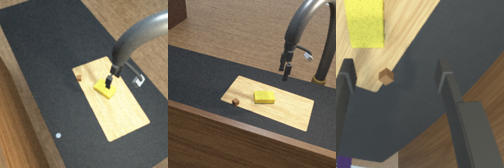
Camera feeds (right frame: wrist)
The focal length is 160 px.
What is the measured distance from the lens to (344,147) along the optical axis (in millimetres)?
839

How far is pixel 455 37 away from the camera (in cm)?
38.1

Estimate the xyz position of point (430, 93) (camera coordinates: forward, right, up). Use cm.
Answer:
(52.9, 3.4, -3.1)

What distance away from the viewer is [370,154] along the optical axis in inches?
36.55

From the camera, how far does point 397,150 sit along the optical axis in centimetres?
89.2

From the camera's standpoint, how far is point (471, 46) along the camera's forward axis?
409 mm

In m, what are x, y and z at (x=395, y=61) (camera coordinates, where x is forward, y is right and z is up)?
(0.414, -0.062, 0.057)

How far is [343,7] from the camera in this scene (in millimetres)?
287

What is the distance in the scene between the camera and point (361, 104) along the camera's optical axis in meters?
0.536

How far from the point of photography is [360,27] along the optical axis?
0.293 metres

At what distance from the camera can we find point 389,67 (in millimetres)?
426

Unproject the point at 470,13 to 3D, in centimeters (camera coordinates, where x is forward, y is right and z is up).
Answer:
(33.7, 11.9, 15.6)
